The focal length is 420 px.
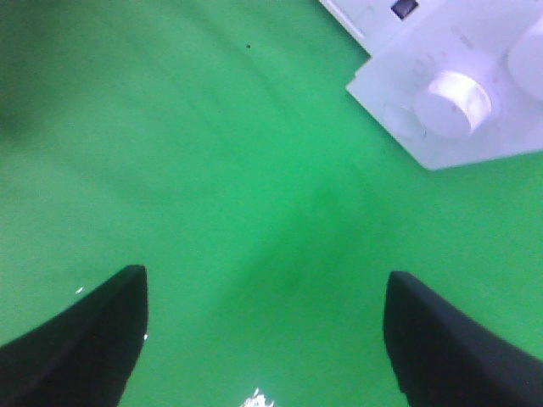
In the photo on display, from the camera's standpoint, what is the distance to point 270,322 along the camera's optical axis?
12.00 inches

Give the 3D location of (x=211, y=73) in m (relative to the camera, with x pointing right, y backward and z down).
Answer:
(-0.045, -0.314, -0.085)

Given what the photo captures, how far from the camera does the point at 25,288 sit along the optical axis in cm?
29.0

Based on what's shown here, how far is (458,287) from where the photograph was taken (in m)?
0.33

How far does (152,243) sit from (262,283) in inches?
3.27

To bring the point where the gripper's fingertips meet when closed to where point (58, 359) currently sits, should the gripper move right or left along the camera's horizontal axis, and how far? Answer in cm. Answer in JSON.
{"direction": "left", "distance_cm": 3.5}

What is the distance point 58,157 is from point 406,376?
10.73 inches

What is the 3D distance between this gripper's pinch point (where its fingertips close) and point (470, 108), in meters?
0.15

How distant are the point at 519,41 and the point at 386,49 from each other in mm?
79

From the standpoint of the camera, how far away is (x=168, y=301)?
29.6 centimetres

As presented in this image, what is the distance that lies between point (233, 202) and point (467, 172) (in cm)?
18.5

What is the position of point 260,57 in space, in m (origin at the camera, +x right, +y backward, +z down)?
(-0.009, -0.319, -0.098)

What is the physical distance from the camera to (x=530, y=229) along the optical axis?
1.113 feet

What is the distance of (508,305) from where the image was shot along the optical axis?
333mm

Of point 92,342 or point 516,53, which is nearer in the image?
point 92,342

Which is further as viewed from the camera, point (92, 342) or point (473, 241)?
point (473, 241)

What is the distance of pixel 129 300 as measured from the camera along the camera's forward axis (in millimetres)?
100

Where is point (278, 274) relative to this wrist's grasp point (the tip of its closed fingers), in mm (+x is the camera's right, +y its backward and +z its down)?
(5, -189, 31)

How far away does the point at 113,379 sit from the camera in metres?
0.10

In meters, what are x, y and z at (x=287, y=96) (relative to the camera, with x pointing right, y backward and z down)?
(0.011, -0.320, -0.070)

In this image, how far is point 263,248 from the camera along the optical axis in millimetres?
309

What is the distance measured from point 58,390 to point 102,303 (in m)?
0.03

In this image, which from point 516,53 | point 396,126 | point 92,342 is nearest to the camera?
point 92,342

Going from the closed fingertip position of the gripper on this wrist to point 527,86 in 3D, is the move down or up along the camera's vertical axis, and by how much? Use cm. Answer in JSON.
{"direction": "up", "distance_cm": 7.4}

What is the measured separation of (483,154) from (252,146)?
0.15 m

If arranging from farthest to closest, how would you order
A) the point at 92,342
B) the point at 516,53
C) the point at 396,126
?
the point at 396,126
the point at 516,53
the point at 92,342
